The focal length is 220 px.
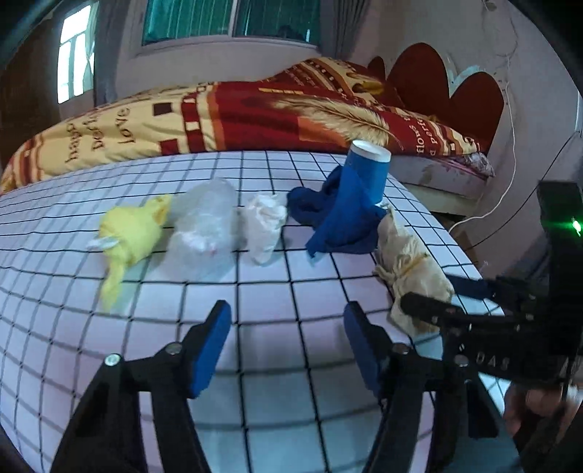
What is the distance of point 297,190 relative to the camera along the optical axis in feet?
0.771

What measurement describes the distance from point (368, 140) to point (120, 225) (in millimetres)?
520

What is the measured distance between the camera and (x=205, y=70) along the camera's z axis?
1.286 meters

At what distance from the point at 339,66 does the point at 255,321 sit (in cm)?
157.0

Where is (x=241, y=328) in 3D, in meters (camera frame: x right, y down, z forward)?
(-0.032, 0.060, 0.156)

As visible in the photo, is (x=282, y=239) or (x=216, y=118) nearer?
(x=282, y=239)

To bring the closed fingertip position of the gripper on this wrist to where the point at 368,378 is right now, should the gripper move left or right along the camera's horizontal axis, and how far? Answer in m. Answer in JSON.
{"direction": "right", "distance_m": 0.032}

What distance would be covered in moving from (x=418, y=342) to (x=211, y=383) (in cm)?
16.6

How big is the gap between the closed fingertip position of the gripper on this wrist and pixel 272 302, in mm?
47

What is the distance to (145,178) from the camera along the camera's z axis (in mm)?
306

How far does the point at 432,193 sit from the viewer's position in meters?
0.649

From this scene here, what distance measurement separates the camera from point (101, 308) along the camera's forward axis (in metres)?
0.142

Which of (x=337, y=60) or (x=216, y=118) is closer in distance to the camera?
(x=216, y=118)

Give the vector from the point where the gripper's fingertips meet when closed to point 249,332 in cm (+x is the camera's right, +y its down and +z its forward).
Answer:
(-2.6, 2.7, 2.4)

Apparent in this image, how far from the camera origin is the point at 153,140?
14.84 inches

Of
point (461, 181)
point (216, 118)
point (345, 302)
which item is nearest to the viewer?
point (345, 302)

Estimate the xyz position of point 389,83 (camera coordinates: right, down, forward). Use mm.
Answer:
(683, -1073, 1039)

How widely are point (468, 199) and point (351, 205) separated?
0.899 m

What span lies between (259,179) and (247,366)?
26.7cm

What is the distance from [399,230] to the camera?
18.2cm

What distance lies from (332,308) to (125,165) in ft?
1.466

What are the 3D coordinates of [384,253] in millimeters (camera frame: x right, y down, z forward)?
(92, 5, 191)

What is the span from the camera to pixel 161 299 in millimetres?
163

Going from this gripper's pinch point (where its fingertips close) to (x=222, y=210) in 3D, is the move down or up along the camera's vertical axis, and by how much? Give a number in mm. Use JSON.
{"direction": "up", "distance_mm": 66}

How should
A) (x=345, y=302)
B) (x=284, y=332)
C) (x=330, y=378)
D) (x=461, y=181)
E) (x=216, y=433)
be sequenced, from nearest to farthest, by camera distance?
1. (x=216, y=433)
2. (x=330, y=378)
3. (x=284, y=332)
4. (x=345, y=302)
5. (x=461, y=181)

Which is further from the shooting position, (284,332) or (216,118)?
(216,118)

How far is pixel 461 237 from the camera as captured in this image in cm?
79.4
